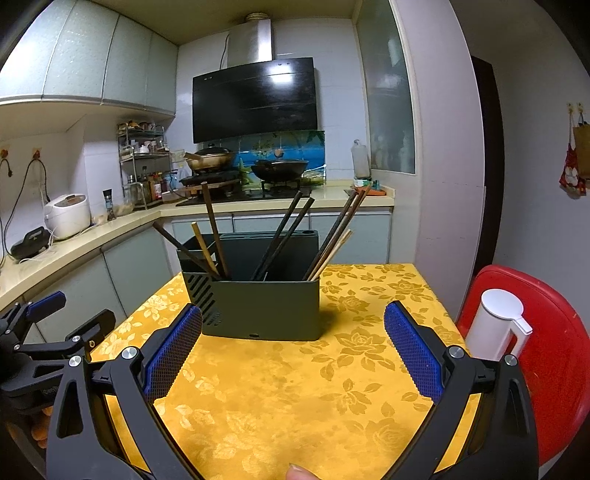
Of pixel (x=345, y=157) and pixel (x=203, y=372), the camera is farther from pixel (x=345, y=157).
The camera depth at pixel (x=108, y=275) is 0.704 m.
The distance from the camera to pixel (x=145, y=350) is 0.068 m.
From the camera's viewpoint, the farther of pixel (x=399, y=154) and pixel (x=292, y=291) is pixel (x=399, y=154).
The z-distance from the camera to pixel (x=323, y=167) is 1.458 m.
Pixel (x=323, y=167) and pixel (x=399, y=154) are 0.679 m apart.
